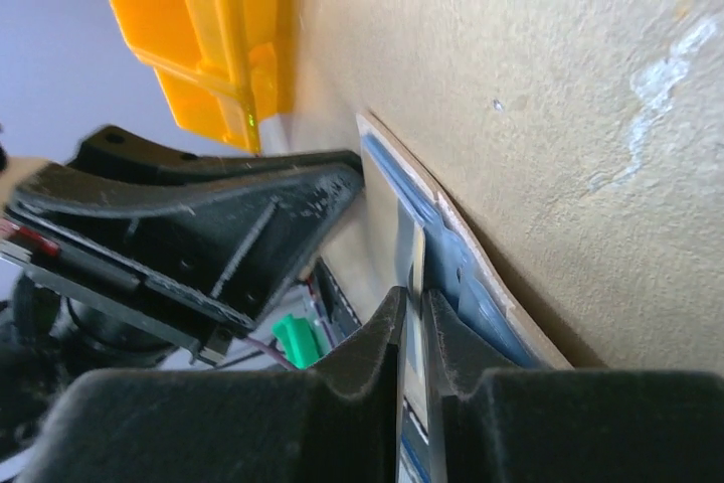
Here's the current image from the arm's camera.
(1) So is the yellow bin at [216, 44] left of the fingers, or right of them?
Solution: Hmm, left.
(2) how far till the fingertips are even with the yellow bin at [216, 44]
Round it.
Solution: 0.13 m or so.
